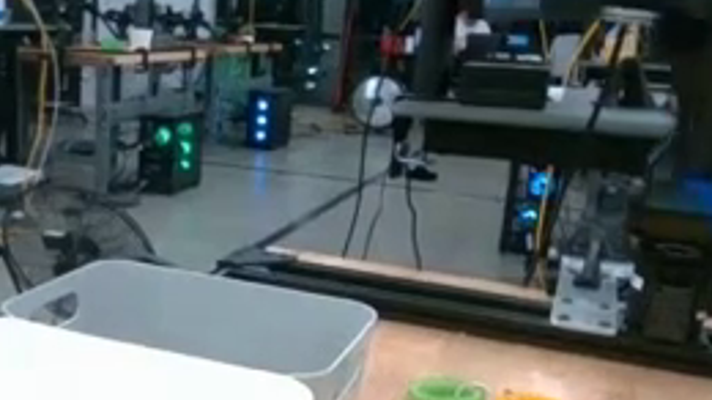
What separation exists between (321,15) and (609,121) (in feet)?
15.13

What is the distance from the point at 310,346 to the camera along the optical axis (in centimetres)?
55.2

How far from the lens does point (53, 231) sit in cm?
262.2

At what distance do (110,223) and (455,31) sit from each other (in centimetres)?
170.1

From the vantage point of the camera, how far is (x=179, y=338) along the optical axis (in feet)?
1.89

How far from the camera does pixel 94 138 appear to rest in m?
4.89

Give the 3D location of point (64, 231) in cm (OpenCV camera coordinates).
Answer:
(-89.2, 9.1, 262.9)

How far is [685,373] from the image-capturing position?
72.4cm

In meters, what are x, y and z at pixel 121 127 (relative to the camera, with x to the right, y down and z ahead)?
(-1.391, -0.437, 5.201)

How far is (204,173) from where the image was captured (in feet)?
18.59

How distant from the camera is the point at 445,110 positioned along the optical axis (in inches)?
48.51

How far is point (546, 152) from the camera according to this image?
1.20 metres

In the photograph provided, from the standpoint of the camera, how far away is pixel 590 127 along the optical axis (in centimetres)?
112.6

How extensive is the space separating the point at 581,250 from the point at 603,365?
0.557 ft

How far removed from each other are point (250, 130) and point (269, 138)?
0.13m

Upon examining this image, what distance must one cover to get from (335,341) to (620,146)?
672 mm

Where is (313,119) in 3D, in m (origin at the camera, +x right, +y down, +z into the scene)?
(-0.295, -0.511, 5.871)
